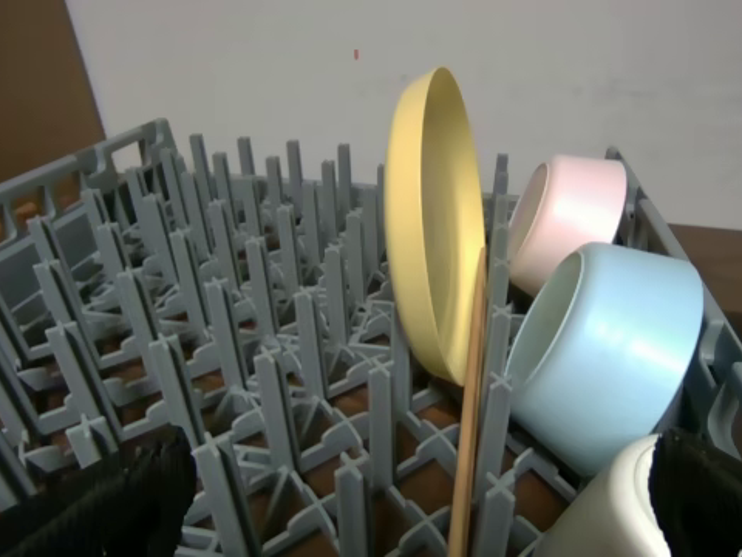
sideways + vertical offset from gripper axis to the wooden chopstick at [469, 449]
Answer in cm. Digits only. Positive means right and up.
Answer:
[2.7, -11.4]
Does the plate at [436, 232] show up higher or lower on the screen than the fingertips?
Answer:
higher
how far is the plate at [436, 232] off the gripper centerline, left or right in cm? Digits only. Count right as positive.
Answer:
1.4
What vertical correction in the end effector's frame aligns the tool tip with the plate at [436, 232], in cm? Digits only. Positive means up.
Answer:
-5.1
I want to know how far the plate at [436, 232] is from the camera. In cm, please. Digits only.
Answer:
34.6
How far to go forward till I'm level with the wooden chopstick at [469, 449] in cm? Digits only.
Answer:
11.7
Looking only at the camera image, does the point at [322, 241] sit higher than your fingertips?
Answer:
yes
